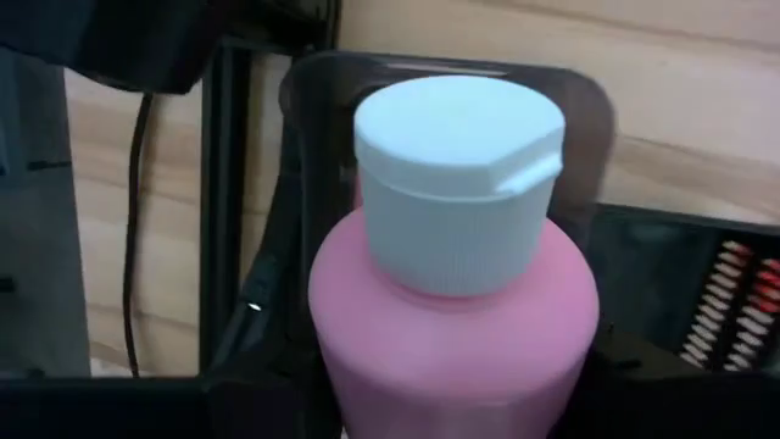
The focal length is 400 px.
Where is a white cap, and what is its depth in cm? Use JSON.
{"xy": [458, 134], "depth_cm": 4.8}
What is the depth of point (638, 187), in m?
0.229
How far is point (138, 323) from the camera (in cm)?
32.7
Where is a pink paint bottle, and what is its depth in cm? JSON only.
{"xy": [453, 298], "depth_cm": 5.5}
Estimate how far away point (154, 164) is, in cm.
27.9
